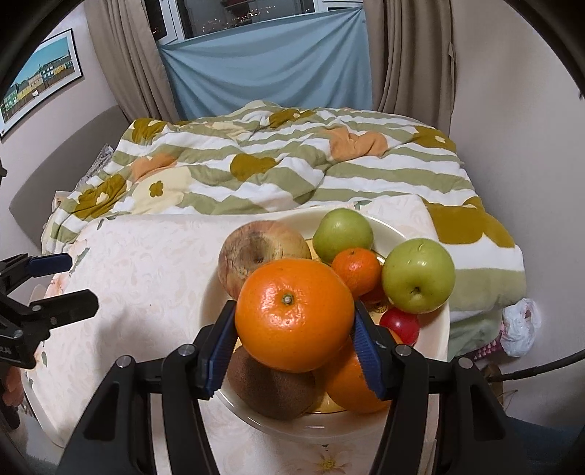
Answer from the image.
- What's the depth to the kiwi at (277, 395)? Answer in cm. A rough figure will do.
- 12 cm.
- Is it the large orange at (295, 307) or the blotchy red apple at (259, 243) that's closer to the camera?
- The large orange.
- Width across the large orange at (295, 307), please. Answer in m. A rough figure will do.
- 0.05 m.
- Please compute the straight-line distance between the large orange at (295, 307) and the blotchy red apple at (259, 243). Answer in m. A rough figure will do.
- 0.08 m.
